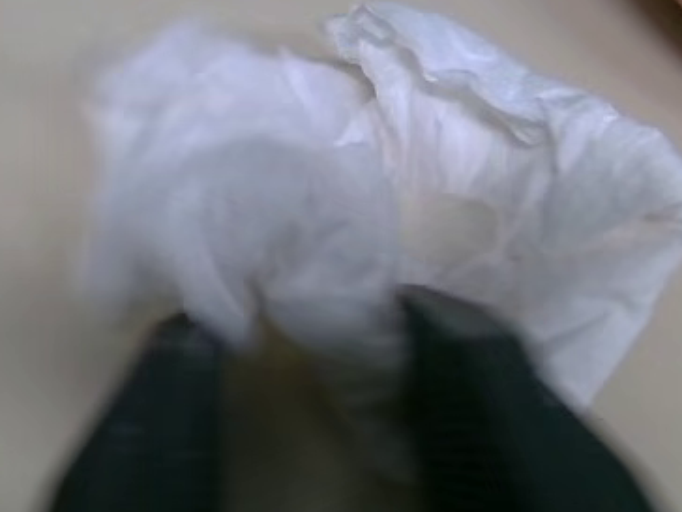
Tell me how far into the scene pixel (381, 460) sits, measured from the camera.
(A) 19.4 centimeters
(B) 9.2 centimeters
(B)
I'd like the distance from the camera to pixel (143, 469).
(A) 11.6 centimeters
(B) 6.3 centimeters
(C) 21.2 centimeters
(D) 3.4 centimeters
(B)
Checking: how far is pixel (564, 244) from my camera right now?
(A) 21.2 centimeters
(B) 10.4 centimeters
(B)
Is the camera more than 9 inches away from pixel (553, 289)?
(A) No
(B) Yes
(A)
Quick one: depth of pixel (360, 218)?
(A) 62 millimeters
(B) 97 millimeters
(B)
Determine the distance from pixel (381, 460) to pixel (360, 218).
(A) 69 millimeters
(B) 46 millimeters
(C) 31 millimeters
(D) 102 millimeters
(C)
